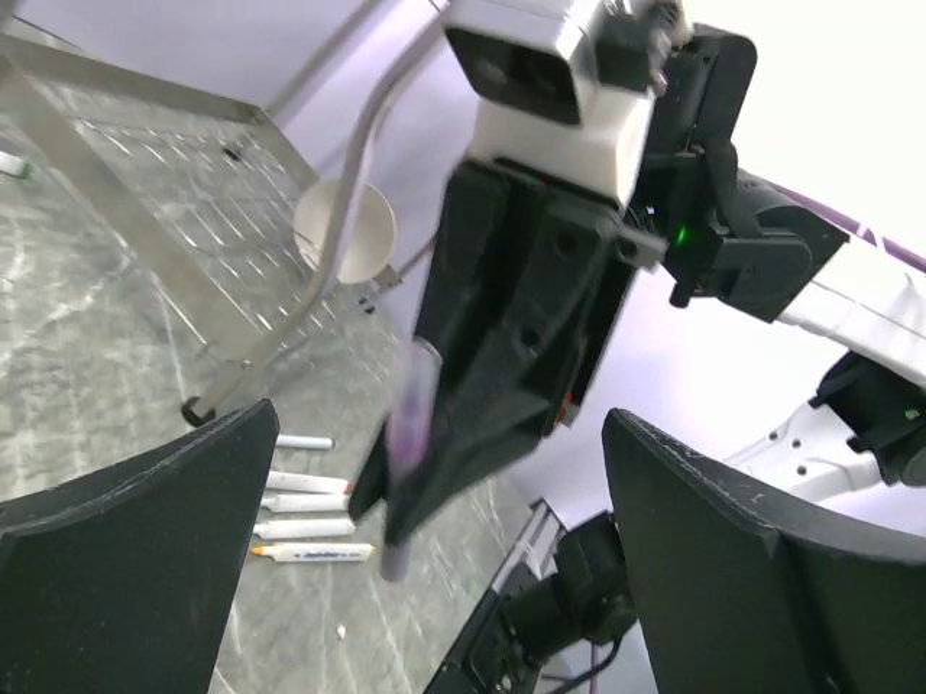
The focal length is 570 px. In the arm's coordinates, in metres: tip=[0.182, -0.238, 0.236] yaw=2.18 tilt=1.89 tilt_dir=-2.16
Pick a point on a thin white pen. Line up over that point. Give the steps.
Thin white pen: at (275, 502)
Going straight down, the gripper lands: below the picture
Offset right in the picture: about 0.046 m
Offset up in the picture: about 0.197 m
Picture right, in the arm's axes = (cos(yaw), sin(yaw)) = (cos(2.18), sin(2.18)) = (-0.572, 0.820)
Picture up, in the arm's axes = (-sin(yaw), cos(yaw)) = (-0.820, -0.572)
Move = offset right * picture right + offset up * picture up = 0.046 * (-0.572, 0.820) + 0.197 * (-0.820, -0.572) = (-0.188, -0.075) m
Target = tip + move = (0.182, -0.238) + (-0.188, -0.075) = (-0.006, -0.313) m
Length of the move = sqrt((-0.188)^2 + (-0.075)^2) = 0.202 m
Lined up before the move (within 0.02 m)? 0.202 >= 0.02, so no
